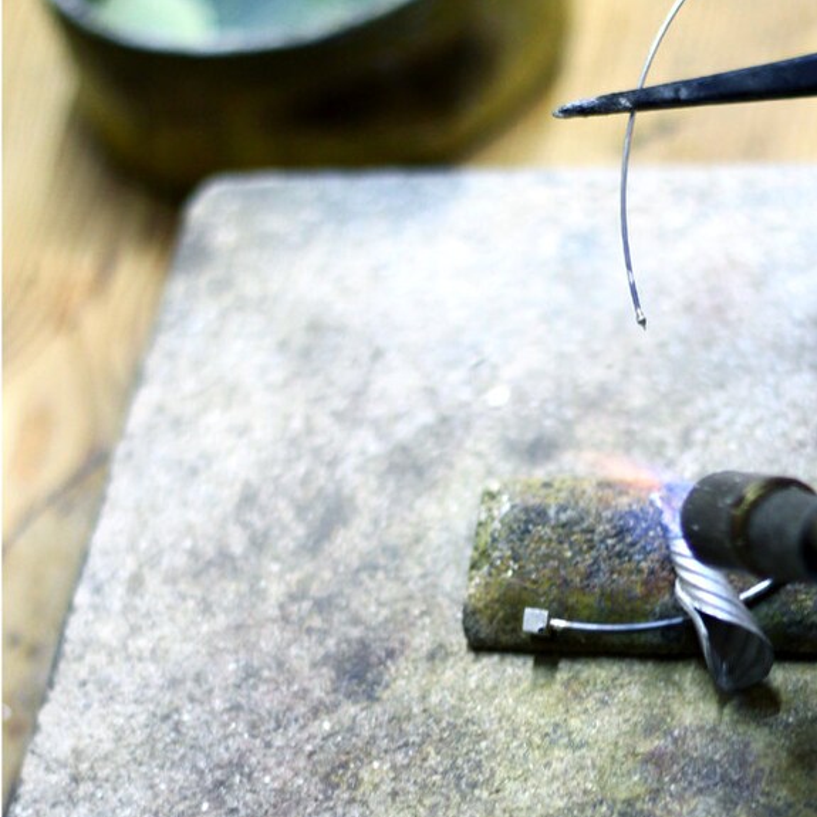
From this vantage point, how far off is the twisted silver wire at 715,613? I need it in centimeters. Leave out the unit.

33.0

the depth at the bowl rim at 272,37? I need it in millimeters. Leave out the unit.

434

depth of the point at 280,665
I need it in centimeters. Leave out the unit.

35.1

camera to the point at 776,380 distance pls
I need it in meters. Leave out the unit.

0.369

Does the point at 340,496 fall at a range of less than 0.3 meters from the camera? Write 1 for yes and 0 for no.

0

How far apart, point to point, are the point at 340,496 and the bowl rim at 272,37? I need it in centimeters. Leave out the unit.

11.0

